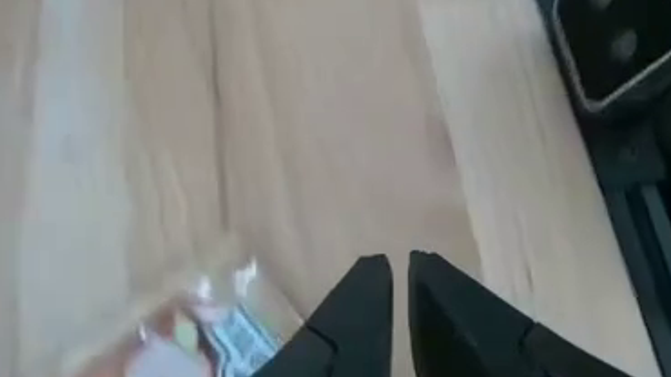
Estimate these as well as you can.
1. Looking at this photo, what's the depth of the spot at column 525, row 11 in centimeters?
As far as I can tell, the spot at column 525, row 11 is 20 cm from the camera.
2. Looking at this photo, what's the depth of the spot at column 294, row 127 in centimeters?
As far as I can tell, the spot at column 294, row 127 is 17 cm from the camera.
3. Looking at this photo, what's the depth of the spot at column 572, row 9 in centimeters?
As far as I can tell, the spot at column 572, row 9 is 18 cm from the camera.
